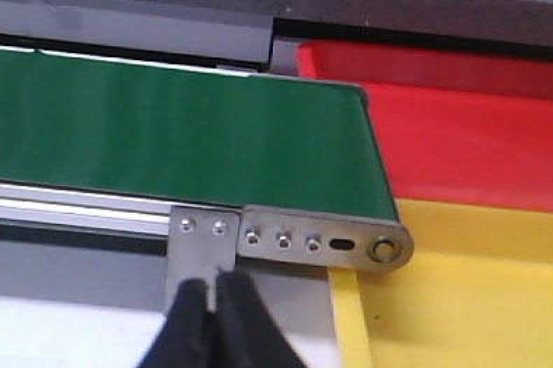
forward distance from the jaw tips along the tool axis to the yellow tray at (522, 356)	191 millimetres
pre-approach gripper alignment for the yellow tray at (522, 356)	right by 152 millimetres / down by 151 millimetres
